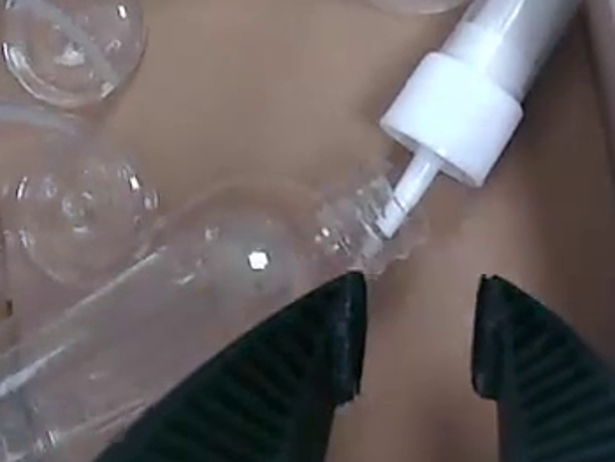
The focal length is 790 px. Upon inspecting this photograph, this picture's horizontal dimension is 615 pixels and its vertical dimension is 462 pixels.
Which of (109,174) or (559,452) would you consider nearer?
(559,452)

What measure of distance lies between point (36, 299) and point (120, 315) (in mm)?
25

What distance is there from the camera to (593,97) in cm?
16.8

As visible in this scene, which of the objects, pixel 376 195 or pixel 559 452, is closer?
pixel 559 452

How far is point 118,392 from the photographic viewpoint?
0.206m

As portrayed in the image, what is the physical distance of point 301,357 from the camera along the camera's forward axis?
118 millimetres

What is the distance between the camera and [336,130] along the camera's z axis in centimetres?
19.0

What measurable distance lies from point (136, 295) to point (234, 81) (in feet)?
0.193

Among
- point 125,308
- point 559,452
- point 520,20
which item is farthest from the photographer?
point 125,308

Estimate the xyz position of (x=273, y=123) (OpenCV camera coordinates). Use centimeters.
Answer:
(-0.8, -2.6, 19.6)

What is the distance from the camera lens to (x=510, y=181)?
175 mm

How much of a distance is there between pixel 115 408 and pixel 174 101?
0.078 metres

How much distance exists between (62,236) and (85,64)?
0.045 m

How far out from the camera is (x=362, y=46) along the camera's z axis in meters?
0.188

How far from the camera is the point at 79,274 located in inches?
8.38

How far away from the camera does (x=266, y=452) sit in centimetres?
10.0

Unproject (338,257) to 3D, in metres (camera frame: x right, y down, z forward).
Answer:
(0.007, 0.006, 0.186)

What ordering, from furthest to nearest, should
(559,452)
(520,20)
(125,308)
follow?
(125,308) → (520,20) → (559,452)

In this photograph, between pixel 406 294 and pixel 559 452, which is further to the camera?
pixel 406 294

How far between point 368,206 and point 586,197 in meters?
0.050

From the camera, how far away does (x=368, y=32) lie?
0.188 m

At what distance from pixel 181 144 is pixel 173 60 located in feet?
0.071

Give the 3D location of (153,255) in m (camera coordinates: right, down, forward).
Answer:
(-0.038, 0.006, 0.205)
